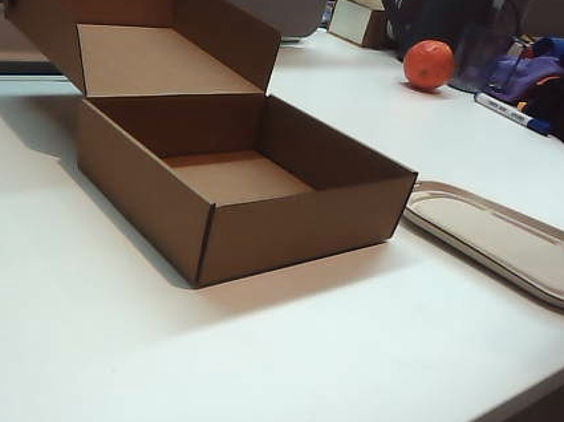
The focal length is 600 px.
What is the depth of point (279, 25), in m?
1.026
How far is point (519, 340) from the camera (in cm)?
42.2
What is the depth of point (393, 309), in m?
0.424
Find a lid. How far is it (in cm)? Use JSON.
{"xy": [128, 32], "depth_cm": 66.5}
